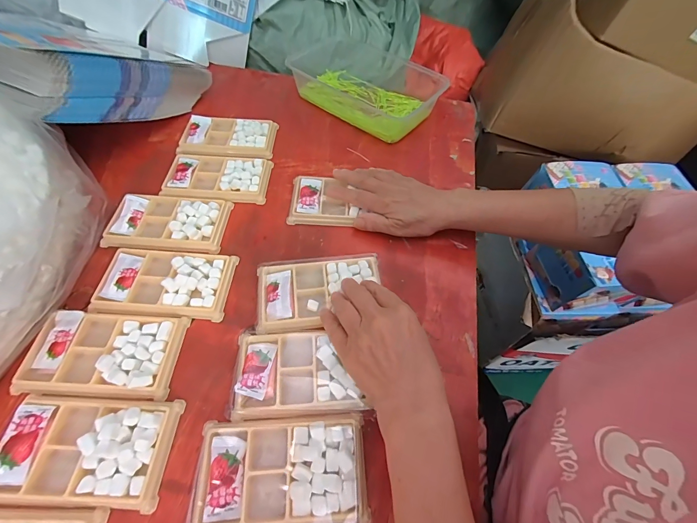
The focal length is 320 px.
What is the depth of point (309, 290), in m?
0.35
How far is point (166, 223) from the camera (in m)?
0.39
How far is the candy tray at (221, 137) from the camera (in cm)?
48.5
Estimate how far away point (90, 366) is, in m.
0.30
